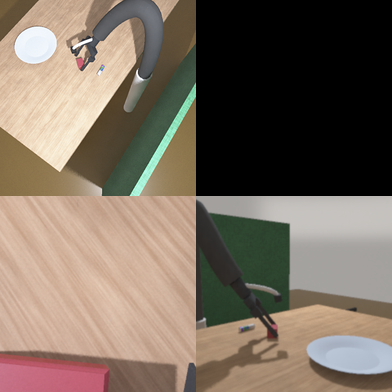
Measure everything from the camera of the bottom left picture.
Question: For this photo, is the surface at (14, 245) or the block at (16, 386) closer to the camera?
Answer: The block at (16, 386) is closer to the camera.

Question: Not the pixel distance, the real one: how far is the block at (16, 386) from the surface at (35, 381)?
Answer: Just about 0.6 cm.

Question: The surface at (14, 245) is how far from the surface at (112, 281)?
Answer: Looks like 4.6 cm.

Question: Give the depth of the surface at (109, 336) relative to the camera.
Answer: About 12.7 cm.

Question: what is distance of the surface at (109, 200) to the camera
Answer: About 13.7 cm from the camera.

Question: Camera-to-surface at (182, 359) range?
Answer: About 12.5 cm.

